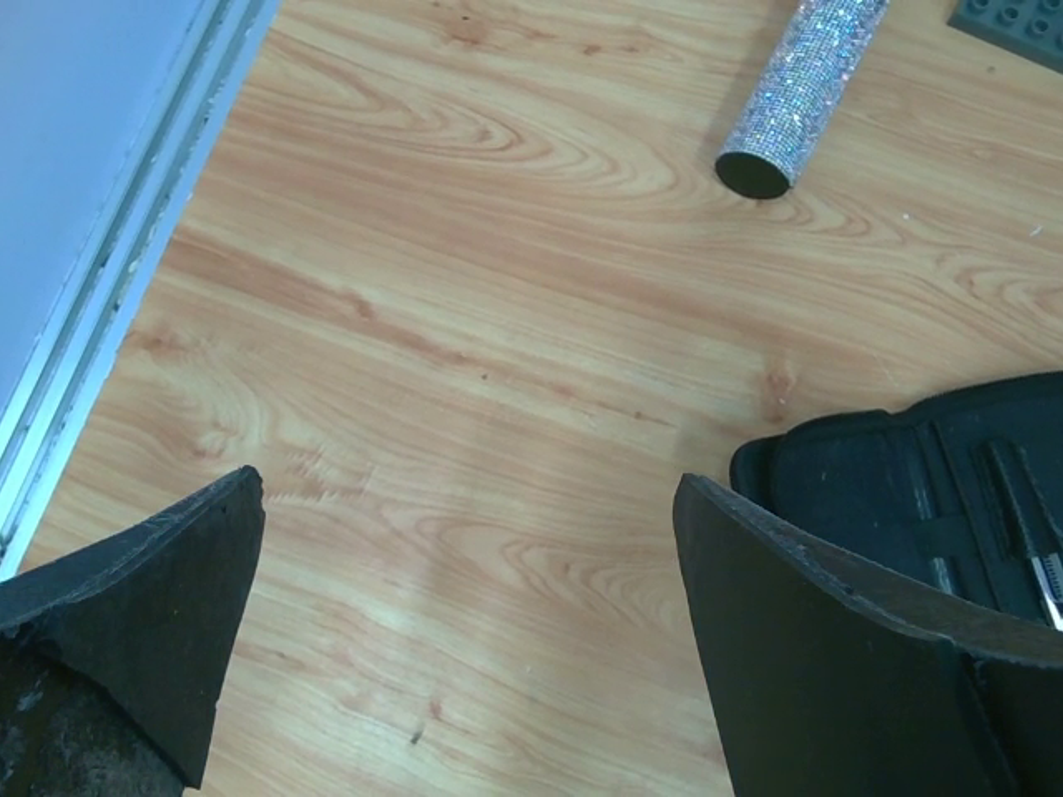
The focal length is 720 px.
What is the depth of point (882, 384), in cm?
34.9
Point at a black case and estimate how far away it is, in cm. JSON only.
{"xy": [1002, 477], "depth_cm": 32.6}
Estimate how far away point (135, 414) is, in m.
0.364
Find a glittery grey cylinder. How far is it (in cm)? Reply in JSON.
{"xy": [786, 115], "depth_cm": 34.0}
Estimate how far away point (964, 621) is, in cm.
7.8
